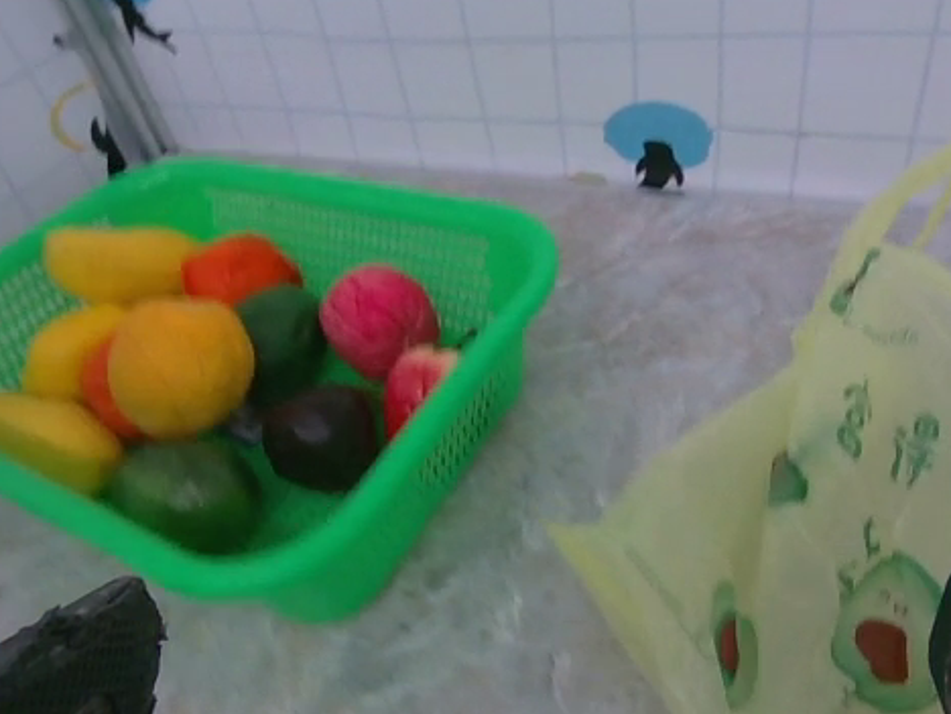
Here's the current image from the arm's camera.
Considering the red fruit at (374, 312) and the green tray at (326, 552), which is closer to the gripper's fingertip position? Answer: the green tray
In the photo, is the pale yellow-green plastic bag at (935, 438) further right or further left than the green tray at (326, 552)? Answer: right
Would the gripper's fingertips be past the pale yellow-green plastic bag at (935, 438) after a 8.8 cm push forward? (yes/no) Answer: no
Please state whether the red fruit at (374, 312) is down or up from the pale yellow-green plastic bag at (935, 438) in the image frame. Answer: up
